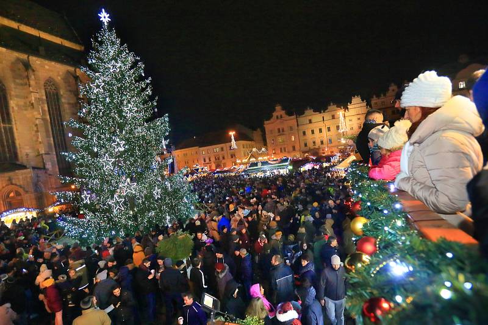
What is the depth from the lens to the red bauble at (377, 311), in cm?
122.6
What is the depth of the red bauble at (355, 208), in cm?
384.0
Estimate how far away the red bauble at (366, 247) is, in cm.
221.3
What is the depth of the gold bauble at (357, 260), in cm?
223.6
